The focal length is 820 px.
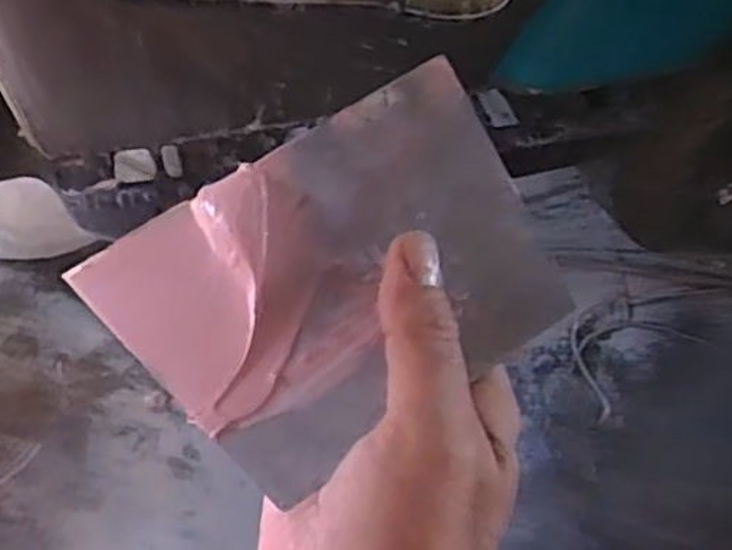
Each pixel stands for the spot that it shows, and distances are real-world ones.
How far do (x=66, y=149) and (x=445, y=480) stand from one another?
0.332 m

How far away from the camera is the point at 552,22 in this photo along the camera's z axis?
0.482m

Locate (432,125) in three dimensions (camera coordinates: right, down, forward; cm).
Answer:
(2.3, -5.1, 28.2)

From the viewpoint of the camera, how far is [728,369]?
3.258 feet

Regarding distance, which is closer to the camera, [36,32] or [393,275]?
[393,275]

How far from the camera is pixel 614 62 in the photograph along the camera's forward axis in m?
0.529

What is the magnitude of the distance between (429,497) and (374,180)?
108 mm

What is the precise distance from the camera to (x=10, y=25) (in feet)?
1.220

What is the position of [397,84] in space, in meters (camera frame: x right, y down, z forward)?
(0.011, -0.066, 0.286)

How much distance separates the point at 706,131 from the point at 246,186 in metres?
0.592

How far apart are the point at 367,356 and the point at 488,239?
56mm

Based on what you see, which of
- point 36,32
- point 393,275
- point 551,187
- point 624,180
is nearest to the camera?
point 393,275

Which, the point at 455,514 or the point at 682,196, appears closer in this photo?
the point at 455,514

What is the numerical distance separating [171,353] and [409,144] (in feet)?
0.345

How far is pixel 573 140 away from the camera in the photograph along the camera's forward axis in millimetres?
569

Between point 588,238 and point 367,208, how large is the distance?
88.9cm

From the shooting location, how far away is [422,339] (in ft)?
0.787

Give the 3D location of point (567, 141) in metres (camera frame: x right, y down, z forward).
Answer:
(0.139, -0.092, 0.568)

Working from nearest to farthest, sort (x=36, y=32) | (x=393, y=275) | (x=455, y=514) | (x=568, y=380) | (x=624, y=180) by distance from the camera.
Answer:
(x=455, y=514) < (x=393, y=275) < (x=36, y=32) < (x=624, y=180) < (x=568, y=380)

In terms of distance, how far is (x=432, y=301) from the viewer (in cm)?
24.4

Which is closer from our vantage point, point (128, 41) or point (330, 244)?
point (330, 244)

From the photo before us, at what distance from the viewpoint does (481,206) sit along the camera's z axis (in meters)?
0.274

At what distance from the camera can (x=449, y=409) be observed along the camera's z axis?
23.0cm
